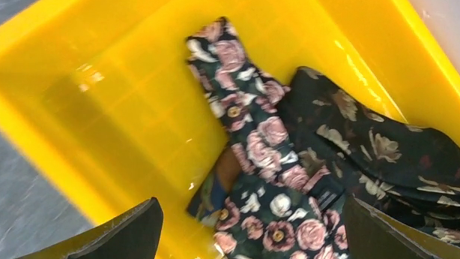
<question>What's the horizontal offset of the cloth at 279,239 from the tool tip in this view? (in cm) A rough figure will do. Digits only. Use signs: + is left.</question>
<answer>-2</answer>
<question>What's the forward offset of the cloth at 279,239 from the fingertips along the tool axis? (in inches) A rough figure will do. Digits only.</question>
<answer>1</answer>
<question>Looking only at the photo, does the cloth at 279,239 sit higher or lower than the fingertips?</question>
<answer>lower</answer>
